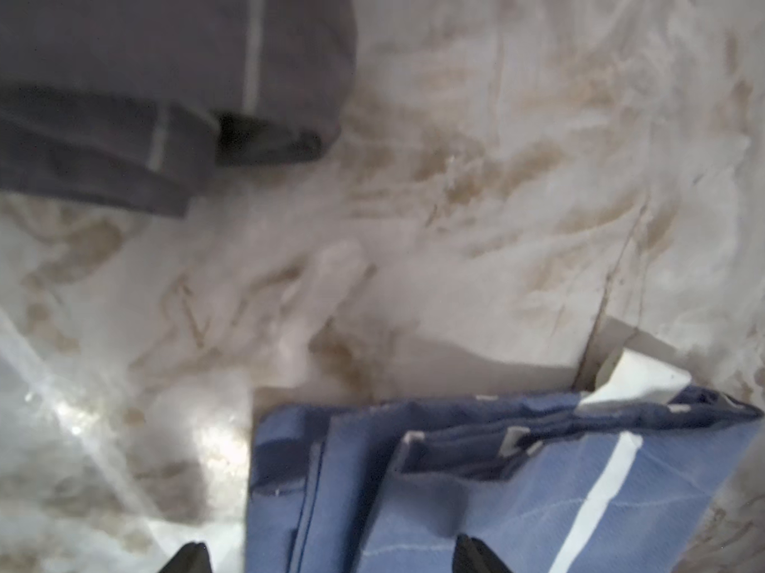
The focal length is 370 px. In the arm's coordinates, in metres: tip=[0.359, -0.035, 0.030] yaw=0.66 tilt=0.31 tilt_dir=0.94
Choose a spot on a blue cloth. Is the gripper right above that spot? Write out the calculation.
Blue cloth: pixel (363, 499)
Spot straight below the gripper: (324, 521)
Error right in the image ≈ 0.011 m
Error up in the image ≈ 0.004 m
Image right, in the arm's axes = (cos(yaw), sin(yaw)) = (cos(0.66), sin(0.66)) = (0.790, 0.613)
Image up, in the arm's axes = (-sin(yaw), cos(yaw)) = (-0.613, 0.790)
Move = error right × image right + error up × image up = 0.011 × (0.790, 0.613) + 0.004 × (-0.613, 0.790) = (0.006, 0.010) m
Goal = tip + move = (0.359, -0.035) + (0.006, 0.010) = (0.365, -0.025) m
Length of the move = √(0.006² + 0.010²) = 0.012 m
Lined up (within 0.02 m)? 0.012 < 0.02, so yes
